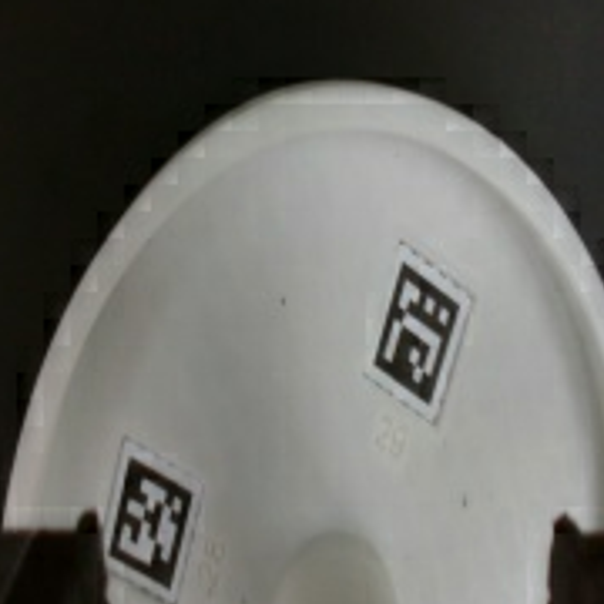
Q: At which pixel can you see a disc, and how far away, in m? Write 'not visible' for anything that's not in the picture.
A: (313, 320), 0.16 metres
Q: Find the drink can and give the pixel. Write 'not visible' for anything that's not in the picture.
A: not visible
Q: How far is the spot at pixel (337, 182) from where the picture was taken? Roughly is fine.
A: The image puts the spot at pixel (337, 182) at a depth of 0.15 metres.
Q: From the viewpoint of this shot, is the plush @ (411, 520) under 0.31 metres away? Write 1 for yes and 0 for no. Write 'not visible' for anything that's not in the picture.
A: not visible
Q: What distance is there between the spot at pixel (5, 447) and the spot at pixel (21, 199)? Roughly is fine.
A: The segment joining the spot at pixel (5, 447) and the spot at pixel (21, 199) has a length of 0.04 metres.
